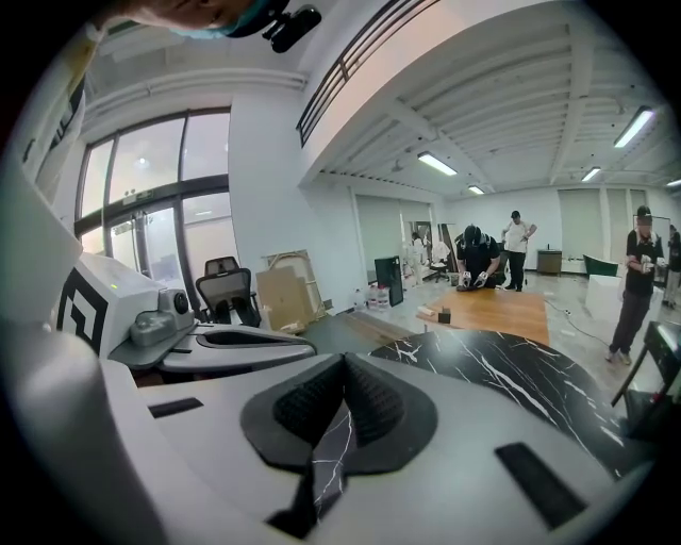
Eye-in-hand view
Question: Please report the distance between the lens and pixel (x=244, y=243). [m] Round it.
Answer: around 2.4 m

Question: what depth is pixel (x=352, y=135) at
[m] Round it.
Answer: around 1.5 m

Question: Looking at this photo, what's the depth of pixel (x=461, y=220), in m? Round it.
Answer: around 4.9 m

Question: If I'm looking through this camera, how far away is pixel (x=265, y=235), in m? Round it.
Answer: around 2.6 m

